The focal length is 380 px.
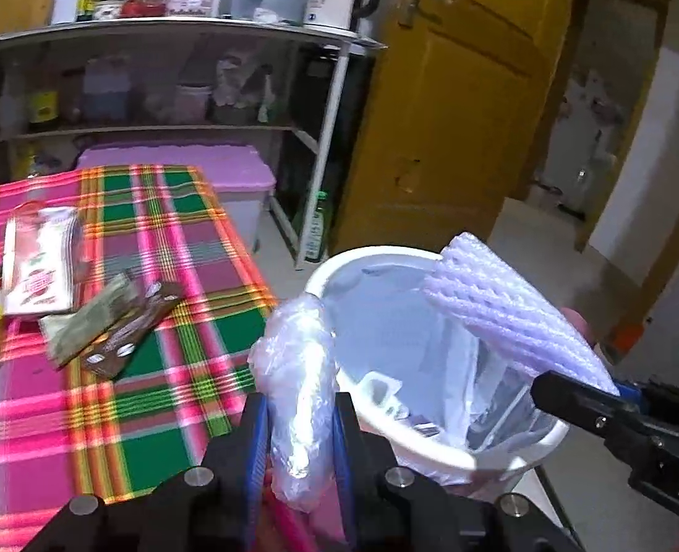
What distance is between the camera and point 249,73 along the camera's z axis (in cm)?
103.2

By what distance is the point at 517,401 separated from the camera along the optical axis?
0.327 meters

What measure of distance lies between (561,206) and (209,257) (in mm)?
3466

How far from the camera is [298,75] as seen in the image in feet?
3.936

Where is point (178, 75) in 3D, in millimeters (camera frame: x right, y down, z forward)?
(-521, -690, 1074)

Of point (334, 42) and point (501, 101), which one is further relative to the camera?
point (501, 101)

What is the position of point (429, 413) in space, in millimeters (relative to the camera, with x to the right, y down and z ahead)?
(103, 152, 399)

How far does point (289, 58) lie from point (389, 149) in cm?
48.9

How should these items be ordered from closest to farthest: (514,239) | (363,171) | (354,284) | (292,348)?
(292,348)
(354,284)
(363,171)
(514,239)

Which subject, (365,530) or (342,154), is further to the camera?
(342,154)

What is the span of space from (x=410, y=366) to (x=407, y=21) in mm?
945

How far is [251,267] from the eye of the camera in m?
0.313

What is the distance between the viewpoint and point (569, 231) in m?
2.537

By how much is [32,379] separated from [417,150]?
3.947ft

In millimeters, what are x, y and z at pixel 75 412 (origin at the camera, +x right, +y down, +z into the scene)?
(-146, 74, 164)

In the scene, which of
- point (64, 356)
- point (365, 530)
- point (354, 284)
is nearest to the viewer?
point (365, 530)

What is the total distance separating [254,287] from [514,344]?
0.198 meters

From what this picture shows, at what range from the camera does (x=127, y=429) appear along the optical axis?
16.9cm

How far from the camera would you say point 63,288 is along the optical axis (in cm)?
19.3

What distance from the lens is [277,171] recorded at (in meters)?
1.421

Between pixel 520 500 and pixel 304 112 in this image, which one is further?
pixel 304 112

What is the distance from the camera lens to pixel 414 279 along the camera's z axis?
388 millimetres

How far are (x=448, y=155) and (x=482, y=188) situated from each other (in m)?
0.289
